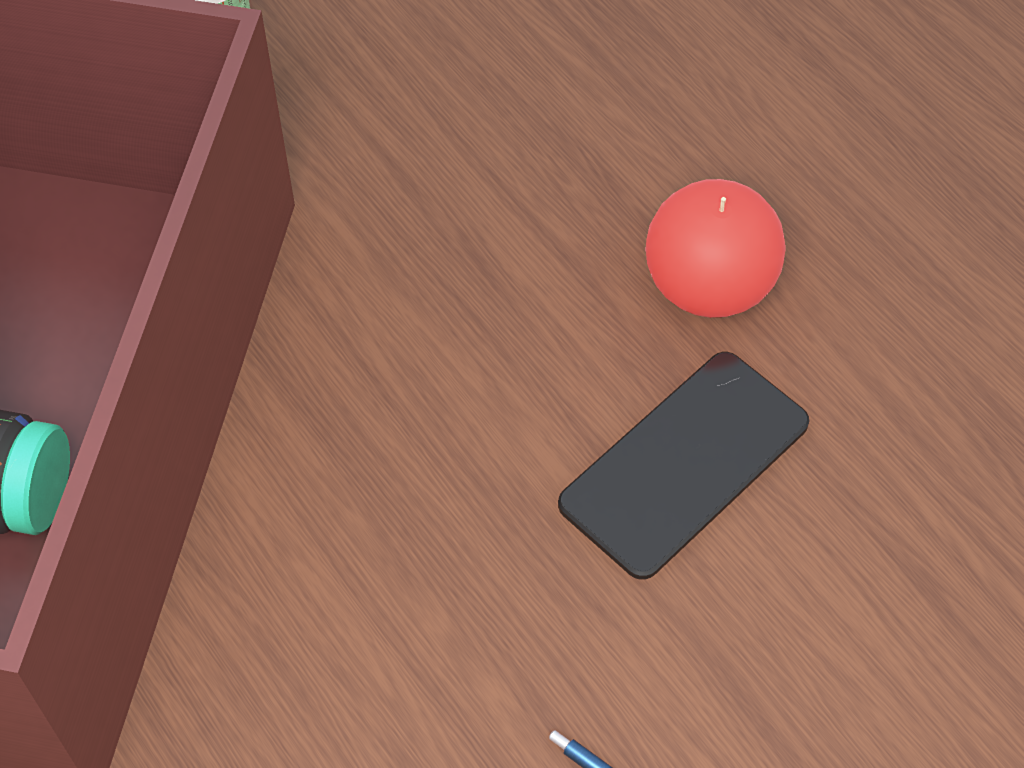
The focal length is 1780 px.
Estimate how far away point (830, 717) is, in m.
0.913
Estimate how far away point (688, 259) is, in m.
0.988
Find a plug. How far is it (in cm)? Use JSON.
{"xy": [577, 752], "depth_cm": 89.4}
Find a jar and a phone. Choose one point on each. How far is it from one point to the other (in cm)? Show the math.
Jar: pixel (31, 472), depth ≈ 91.7 cm
Phone: pixel (682, 464), depth ≈ 98.0 cm
Gap across the image ≈ 34.2 cm
Depth gap = 98.0 − 91.7 = 6.3 cm
Distance = √(gap across the image² + depth gap²) = √(34.2² + 6.3²) = 34.8 cm
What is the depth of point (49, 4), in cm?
95.5
